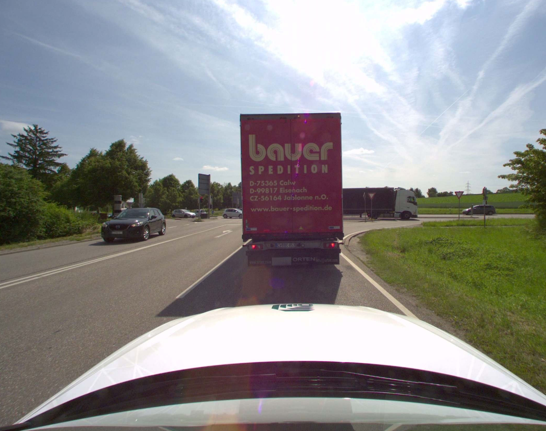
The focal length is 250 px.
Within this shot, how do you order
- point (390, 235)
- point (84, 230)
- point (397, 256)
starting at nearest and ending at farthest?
point (397, 256)
point (390, 235)
point (84, 230)

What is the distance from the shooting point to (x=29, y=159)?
49.6m

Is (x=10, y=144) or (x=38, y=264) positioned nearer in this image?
(x=38, y=264)

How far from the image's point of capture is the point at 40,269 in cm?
710

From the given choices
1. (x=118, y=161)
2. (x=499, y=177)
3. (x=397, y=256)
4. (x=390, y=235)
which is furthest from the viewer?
(x=118, y=161)

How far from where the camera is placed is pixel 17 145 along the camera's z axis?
49.5 metres

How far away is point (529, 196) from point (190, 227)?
21.5m

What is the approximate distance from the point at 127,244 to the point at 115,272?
5.91m

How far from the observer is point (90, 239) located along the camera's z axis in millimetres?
13469

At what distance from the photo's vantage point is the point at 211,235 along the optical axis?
48.2 ft

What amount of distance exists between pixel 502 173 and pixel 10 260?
790 inches

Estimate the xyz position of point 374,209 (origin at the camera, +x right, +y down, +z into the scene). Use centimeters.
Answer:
(1300, -82, 3113)

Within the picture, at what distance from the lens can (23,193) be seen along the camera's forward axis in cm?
1509

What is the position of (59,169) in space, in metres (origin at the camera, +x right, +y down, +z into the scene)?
(-39.37, -8.49, 49.47)

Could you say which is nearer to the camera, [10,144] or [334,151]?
[334,151]

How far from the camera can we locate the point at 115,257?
8584 millimetres

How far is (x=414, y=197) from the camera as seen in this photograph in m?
29.8

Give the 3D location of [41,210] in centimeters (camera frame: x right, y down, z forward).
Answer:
(-1328, -30, 1550)

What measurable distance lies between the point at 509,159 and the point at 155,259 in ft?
52.3

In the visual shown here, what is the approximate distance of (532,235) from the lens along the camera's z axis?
9.94 m

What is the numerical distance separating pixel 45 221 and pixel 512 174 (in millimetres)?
25875

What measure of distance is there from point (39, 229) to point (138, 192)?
16.4 meters

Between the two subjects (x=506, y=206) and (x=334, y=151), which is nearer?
(x=334, y=151)
